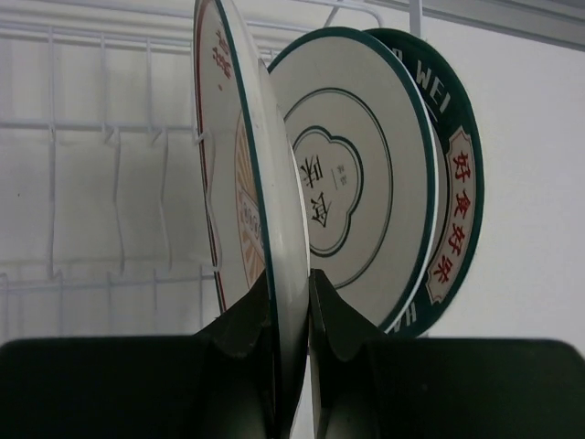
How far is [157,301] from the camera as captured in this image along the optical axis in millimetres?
277

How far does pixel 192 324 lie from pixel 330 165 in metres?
0.173

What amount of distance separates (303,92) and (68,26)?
0.194m

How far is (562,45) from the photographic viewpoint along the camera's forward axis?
393 millimetres

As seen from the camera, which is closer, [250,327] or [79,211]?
[250,327]

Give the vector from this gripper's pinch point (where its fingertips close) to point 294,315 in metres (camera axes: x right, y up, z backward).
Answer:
(0.002, -0.004, 0.050)

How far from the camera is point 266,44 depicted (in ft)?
0.987

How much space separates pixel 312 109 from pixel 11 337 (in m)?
0.260

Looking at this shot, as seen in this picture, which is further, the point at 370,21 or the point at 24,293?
the point at 370,21

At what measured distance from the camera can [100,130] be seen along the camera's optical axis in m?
0.267

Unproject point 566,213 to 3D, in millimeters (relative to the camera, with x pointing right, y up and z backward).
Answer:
(293, 11, -390)

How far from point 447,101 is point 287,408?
133 millimetres

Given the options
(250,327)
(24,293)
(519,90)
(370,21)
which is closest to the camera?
(250,327)

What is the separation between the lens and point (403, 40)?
0.165 metres

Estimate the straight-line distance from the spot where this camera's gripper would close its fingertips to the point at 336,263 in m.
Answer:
0.054

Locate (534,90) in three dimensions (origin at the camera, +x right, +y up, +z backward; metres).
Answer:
(0.251, 0.143, -0.380)

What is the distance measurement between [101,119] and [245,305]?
9.31 inches

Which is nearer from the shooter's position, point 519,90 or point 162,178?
point 162,178

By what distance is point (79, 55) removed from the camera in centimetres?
26.3

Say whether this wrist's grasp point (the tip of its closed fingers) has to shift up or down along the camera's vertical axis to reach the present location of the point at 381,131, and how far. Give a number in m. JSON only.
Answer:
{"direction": "up", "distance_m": 0.064}

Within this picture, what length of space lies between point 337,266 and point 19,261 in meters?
0.226

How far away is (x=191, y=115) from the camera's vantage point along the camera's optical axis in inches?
11.21

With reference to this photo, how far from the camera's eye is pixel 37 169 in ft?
0.840

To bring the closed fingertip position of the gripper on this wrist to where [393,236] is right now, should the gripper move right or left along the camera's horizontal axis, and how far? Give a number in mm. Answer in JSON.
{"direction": "right", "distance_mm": 45}

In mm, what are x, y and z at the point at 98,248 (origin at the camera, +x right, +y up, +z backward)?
(-150, -18, -266)

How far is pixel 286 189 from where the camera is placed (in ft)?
0.330

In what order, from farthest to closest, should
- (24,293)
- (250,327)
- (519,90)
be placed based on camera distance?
(519,90)
(24,293)
(250,327)
